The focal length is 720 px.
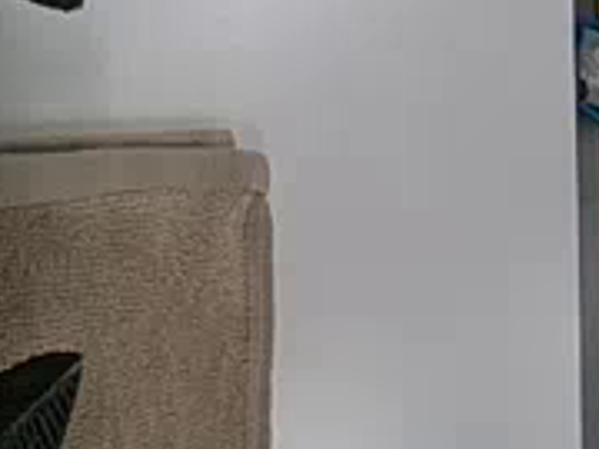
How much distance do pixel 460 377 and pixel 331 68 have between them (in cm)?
16.0

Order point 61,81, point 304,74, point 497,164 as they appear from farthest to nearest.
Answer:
point 497,164 → point 304,74 → point 61,81

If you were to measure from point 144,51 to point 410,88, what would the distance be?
12.3 centimetres

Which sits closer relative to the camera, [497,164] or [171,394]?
[171,394]

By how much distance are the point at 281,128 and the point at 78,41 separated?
80 mm

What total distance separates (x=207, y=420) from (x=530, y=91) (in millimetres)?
227

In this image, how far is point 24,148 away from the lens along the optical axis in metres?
0.22

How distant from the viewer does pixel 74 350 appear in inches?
9.08

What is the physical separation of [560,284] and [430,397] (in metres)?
0.11

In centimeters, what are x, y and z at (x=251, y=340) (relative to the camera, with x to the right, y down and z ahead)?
(-1.7, 4.2, 26.8)

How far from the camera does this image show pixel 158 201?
243 mm

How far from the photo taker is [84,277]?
231 mm

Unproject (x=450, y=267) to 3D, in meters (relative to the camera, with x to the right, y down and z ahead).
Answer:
(0.071, 0.020, 0.333)

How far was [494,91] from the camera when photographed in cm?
34.4

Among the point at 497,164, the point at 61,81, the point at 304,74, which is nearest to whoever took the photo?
the point at 61,81

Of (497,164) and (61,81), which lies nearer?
(61,81)

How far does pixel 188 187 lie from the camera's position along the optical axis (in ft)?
0.81

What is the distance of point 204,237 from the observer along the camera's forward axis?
10.02 inches

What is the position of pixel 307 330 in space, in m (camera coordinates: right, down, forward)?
(0.004, 0.041, 0.287)

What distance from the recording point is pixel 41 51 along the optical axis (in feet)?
0.72

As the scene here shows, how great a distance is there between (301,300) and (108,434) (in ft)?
0.28

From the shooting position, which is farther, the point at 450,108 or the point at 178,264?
the point at 450,108

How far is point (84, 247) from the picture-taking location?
23.0 centimetres
